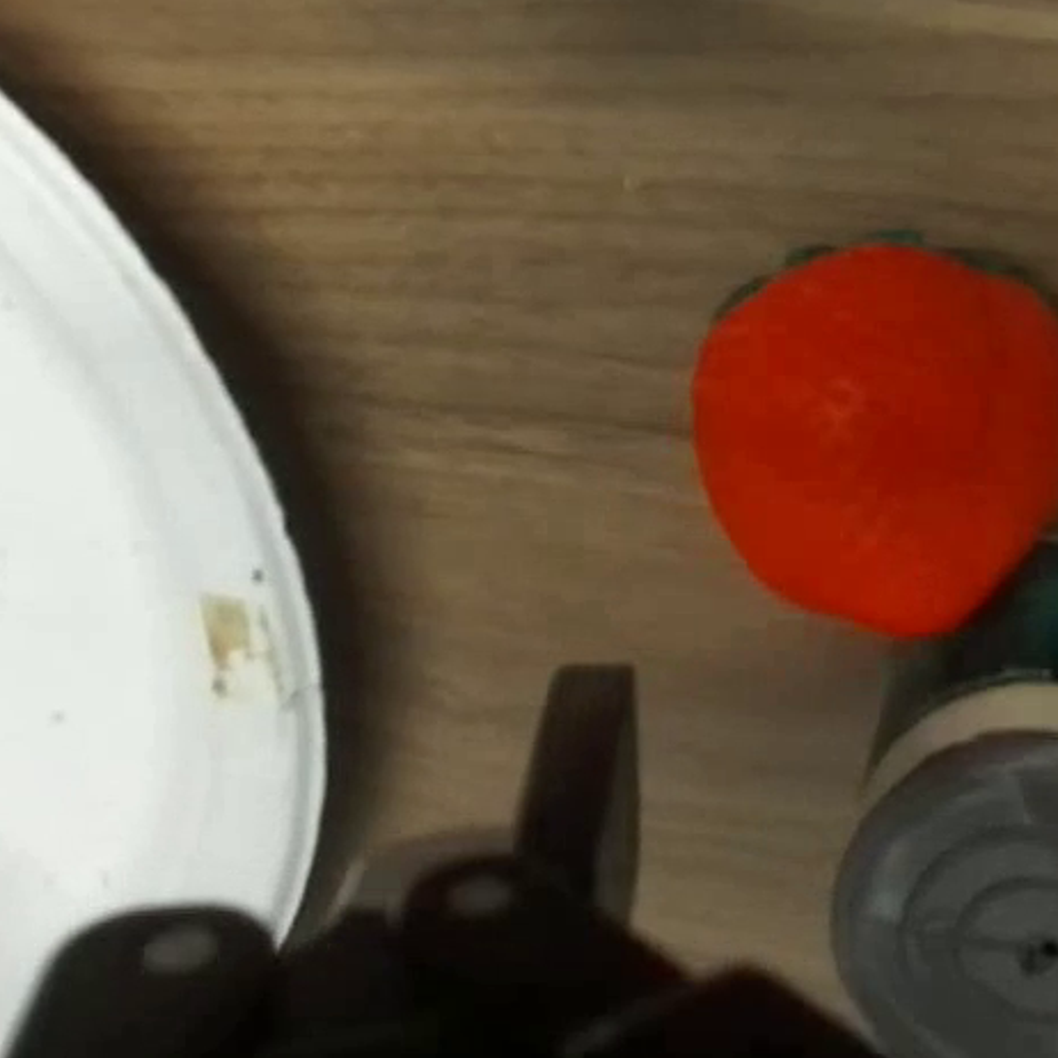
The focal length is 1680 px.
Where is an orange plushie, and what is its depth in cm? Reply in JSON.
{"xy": [885, 367], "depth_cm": 18.0}
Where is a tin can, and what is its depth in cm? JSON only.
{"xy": [1047, 946], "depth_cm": 17.4}
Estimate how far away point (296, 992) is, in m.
0.110
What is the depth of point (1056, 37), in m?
0.203
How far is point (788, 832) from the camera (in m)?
0.250
